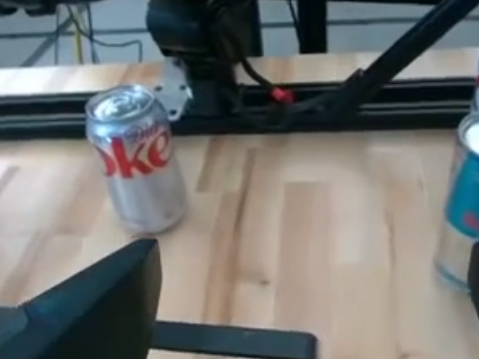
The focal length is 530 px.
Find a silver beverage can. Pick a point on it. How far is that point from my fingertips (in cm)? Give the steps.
Where the fingertips would meet: pixel (316, 262), depth ~ 11.0 cm
Silver beverage can: pixel (128, 125), depth ~ 40.0 cm
Forward = object depth - fingertip depth = 40.0 - 11.0 = 29.0 cm
Right of the fingertips ~ -11.7 cm
Down from the fingertips ~ -5.4 cm
Straight-line distance = sqrt(forward**2 + right**2 + down**2) = sqrt(29.0**2 + (-11.7)**2 + (-5.4)**2) = 31.7 cm
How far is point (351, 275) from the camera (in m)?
0.414
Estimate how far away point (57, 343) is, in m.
0.064
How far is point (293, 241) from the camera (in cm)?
44.7
